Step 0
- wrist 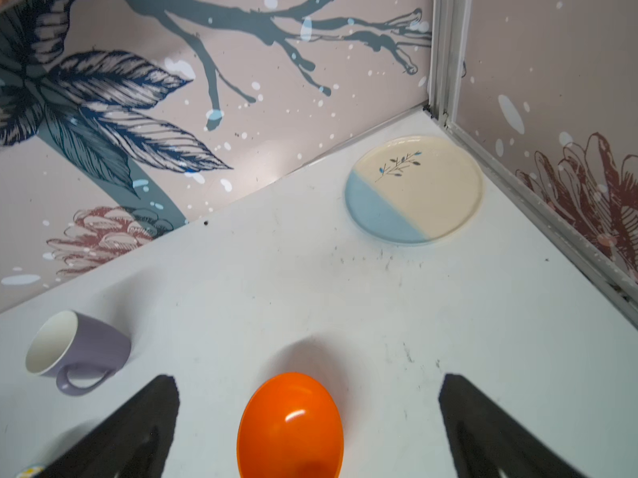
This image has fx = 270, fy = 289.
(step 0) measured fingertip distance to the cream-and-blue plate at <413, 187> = 40 centimetres
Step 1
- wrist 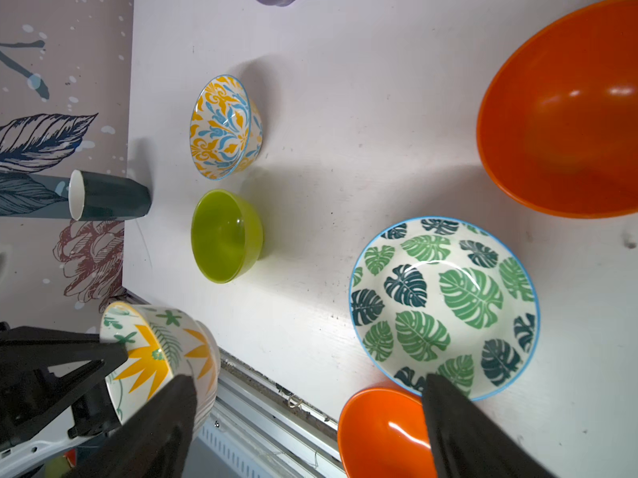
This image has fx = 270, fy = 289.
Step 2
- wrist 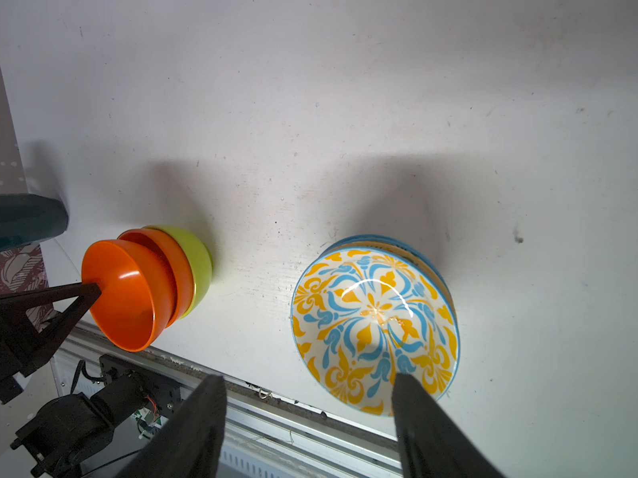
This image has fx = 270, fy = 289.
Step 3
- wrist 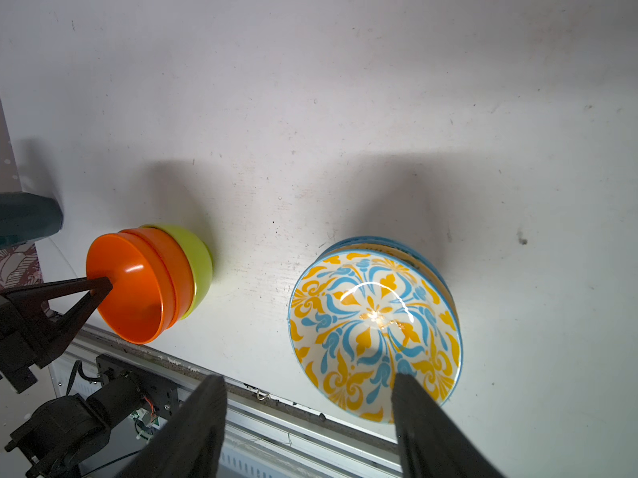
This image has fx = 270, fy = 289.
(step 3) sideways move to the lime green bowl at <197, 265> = left: 12 centimetres
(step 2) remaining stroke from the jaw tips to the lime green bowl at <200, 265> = 20 centimetres
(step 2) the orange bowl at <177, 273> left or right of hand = left
